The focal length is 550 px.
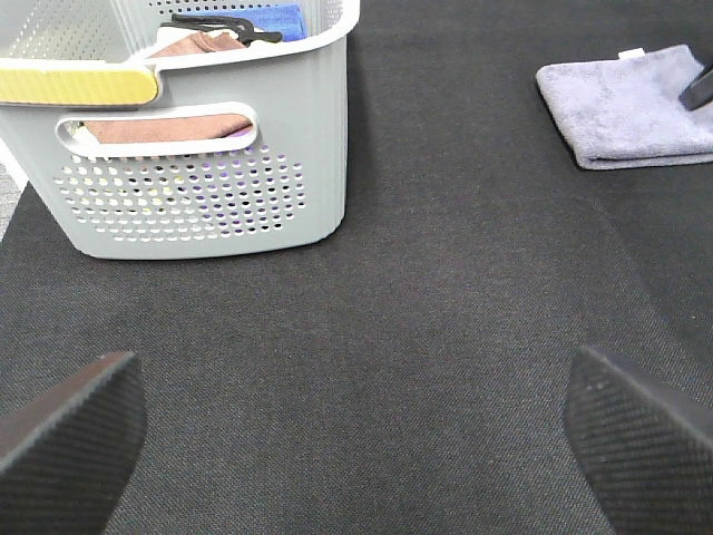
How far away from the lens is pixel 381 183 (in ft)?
1.618

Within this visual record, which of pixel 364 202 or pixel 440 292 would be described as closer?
pixel 440 292

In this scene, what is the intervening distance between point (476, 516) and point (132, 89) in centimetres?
30.6

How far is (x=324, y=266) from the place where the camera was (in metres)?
0.436

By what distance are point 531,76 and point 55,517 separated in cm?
60.1

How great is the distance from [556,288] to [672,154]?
190 millimetres

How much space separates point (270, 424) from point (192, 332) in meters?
0.094

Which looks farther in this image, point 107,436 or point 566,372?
point 566,372

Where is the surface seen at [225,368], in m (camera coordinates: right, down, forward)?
(-0.089, 0.087, 0.382)

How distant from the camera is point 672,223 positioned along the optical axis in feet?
1.503

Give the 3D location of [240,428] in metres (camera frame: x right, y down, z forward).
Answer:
(-0.073, 0.119, 0.354)

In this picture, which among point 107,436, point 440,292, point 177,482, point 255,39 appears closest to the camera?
point 107,436

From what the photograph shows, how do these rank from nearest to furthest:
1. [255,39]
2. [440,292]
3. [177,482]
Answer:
[177,482], [440,292], [255,39]

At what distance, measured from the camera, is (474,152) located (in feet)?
1.697

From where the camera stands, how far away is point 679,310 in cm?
40.6

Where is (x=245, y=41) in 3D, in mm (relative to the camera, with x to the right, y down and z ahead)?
(-108, -199, 548)

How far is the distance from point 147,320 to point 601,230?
0.365m

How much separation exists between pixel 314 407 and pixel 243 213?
14.6 centimetres

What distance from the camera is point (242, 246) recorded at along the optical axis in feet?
1.415

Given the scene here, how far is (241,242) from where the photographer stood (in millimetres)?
428

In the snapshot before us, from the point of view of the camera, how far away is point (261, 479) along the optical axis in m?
0.334

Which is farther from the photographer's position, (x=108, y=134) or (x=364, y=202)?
(x=364, y=202)

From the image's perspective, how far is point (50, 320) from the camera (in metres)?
0.409
